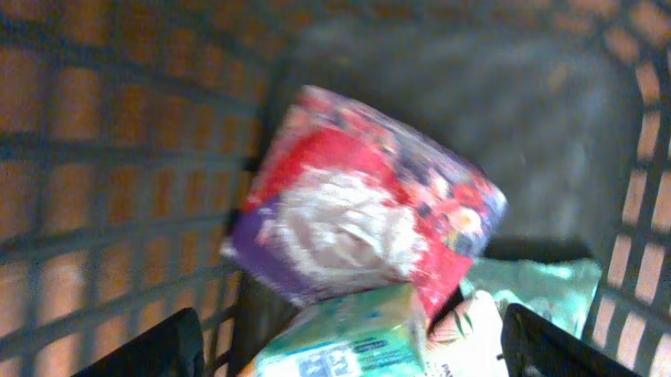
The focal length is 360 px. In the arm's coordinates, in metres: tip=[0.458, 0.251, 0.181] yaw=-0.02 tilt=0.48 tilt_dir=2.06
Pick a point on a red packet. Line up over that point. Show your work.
Red packet: at (364, 209)
Where the gripper would land: (396, 256)
Error right in the image ≈ -0.016 m
Error up in the image ≈ 0.024 m
Image right, in the arm's axes = (cos(yaw), sin(yaw)) = (cos(-0.02), sin(-0.02)) = (1.000, -0.020)
Image up, in the arm's axes = (-sin(yaw), cos(yaw)) = (0.020, 1.000)
Move = error right × image right + error up × image up = -0.016 × (1.000, -0.020) + 0.024 × (0.020, 1.000) = (-0.016, 0.024) m
Goal = tip + move = (0.458, 0.251) + (-0.016, 0.024) = (0.442, 0.275) m
Length of the move = √((-0.016)² + 0.024²) = 0.029 m
Lined up before moving (within 0.02 m)? 0.029 ≥ 0.02, so no
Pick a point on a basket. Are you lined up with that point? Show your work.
Basket: at (110, 165)
Where the gripper would land: (396, 256)
Error right in the image ≈ -0.116 m
Error up in the image ≈ 0.045 m
Image right, in the arm's axes = (cos(yaw), sin(yaw)) = (cos(-0.02), sin(-0.02)) = (1.000, -0.020)
Image up, in the arm's axes = (-sin(yaw), cos(yaw)) = (0.020, 1.000)
Move = error right × image right + error up × image up = -0.116 × (1.000, -0.020) + 0.045 × (0.020, 1.000) = (-0.115, 0.047) m
Goal = tip + move = (0.458, 0.251) + (-0.115, 0.047) = (0.343, 0.298) m
Length of the move = √((-0.115)² + 0.047²) = 0.124 m
Lined up (within 0.02 m)? 0.124 ≥ 0.02, so no
